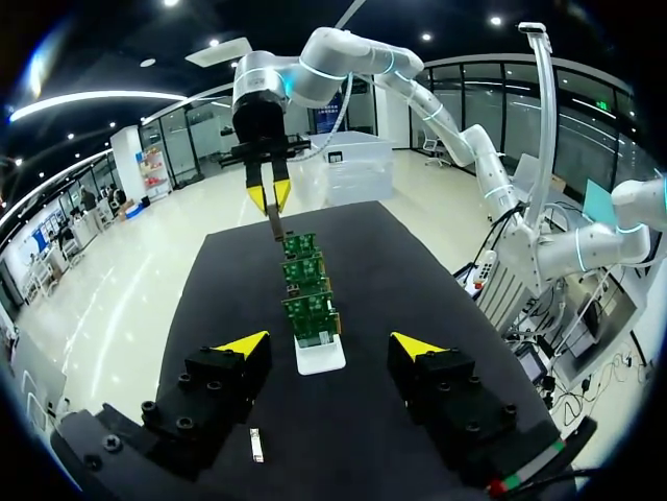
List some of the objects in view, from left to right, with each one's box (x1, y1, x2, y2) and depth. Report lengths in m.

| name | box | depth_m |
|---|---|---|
| white plastic stand | [294, 334, 346, 376] | 0.340 |
| white storage box | [310, 132, 393, 206] | 2.401 |
| office chair | [422, 132, 449, 167] | 4.361 |

